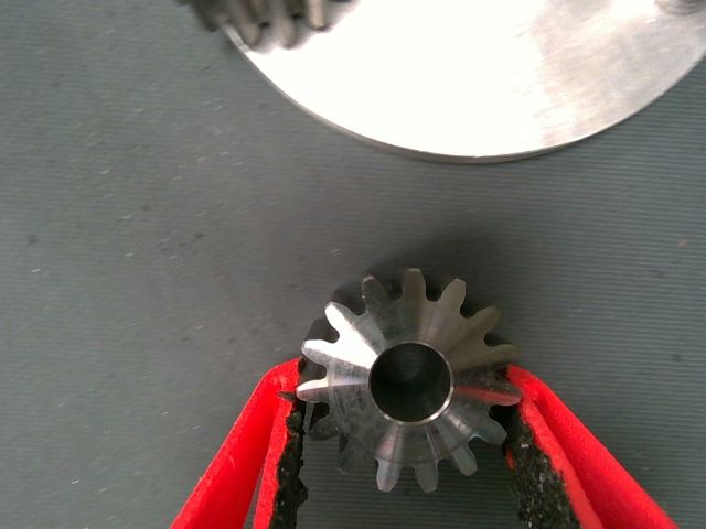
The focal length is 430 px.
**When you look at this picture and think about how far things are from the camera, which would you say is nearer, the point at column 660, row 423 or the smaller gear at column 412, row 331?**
The smaller gear at column 412, row 331

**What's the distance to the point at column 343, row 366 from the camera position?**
0.079 m

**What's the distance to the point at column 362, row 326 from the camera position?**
0.081 m

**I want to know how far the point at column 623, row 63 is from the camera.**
0.098 m

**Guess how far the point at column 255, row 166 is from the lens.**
0.104 m

